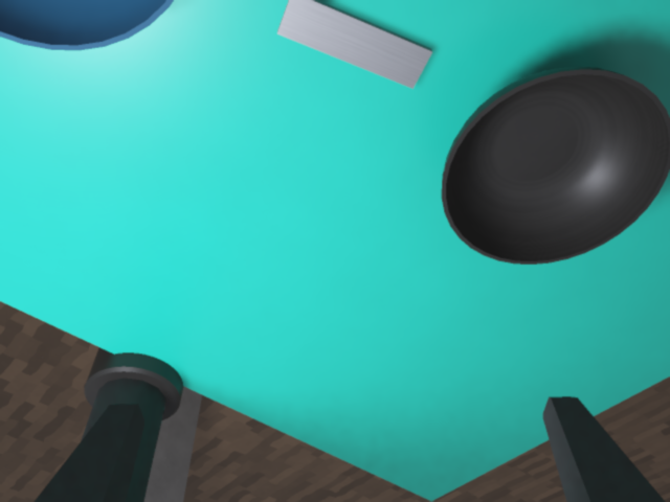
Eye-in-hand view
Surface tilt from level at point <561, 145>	0 deg
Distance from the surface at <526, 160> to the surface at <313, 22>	181 mm
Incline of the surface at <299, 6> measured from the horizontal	0 deg
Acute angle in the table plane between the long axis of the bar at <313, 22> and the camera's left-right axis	23 deg
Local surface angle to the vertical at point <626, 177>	35 deg
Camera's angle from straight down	40 deg
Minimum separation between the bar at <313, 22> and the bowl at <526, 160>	41 mm
